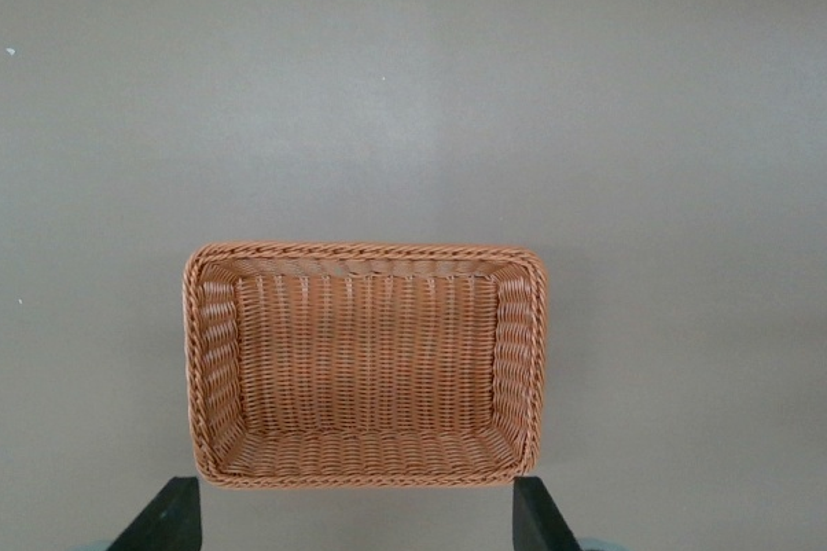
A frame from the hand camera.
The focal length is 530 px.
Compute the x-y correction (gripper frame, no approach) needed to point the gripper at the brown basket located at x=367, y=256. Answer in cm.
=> left 1.3cm / up 6.2cm
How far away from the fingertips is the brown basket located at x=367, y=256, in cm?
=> 34.2cm
